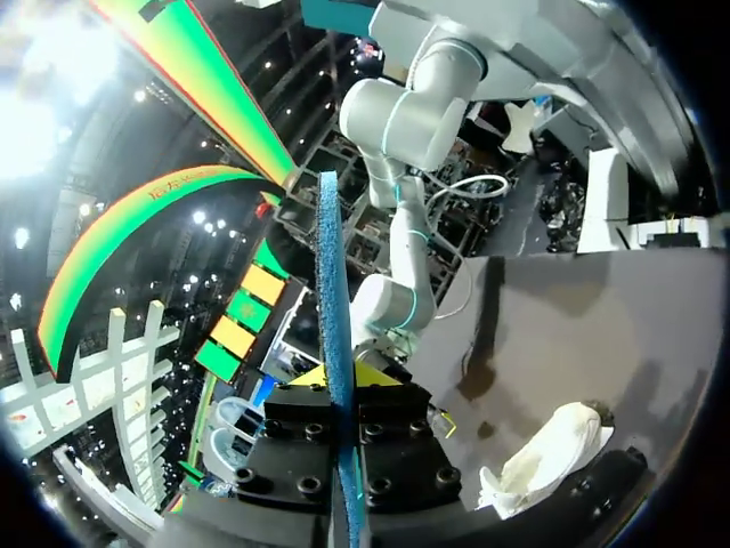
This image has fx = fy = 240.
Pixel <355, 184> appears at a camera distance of 249 centimetres.
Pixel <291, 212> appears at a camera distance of 231 centimetres.
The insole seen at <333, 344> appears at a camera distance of 8 centimetres.
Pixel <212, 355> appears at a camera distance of 606 centimetres.
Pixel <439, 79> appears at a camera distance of 28 centimetres.
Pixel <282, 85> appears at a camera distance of 441 centimetres.
